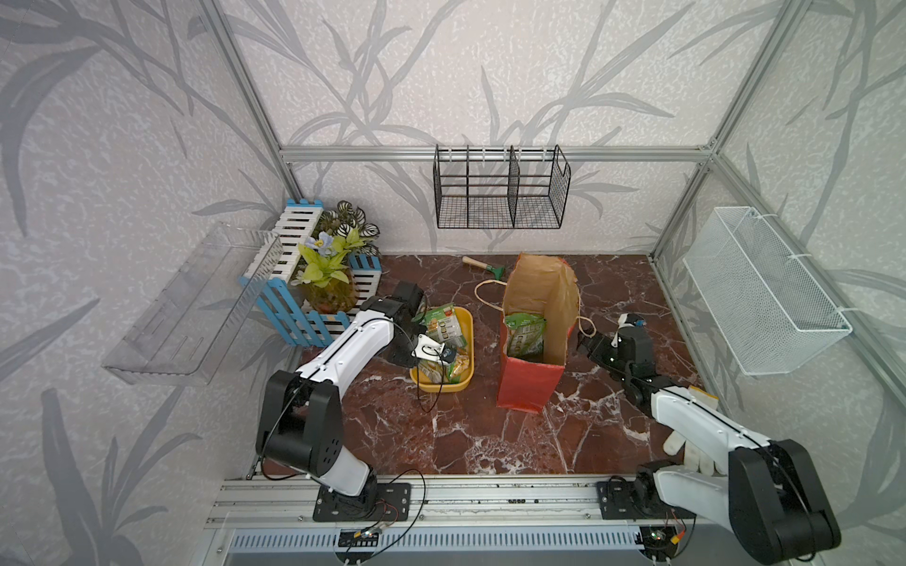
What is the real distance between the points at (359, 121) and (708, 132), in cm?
93.9
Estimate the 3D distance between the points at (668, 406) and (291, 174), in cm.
108.1
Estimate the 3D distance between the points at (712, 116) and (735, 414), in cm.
78.3
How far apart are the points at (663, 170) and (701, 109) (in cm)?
18.1
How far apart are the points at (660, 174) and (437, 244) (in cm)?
75.0
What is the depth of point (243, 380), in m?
0.848
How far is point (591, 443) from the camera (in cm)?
83.5
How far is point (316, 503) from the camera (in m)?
0.746
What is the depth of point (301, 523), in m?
0.729
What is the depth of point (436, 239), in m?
1.234
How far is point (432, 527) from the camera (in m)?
0.726
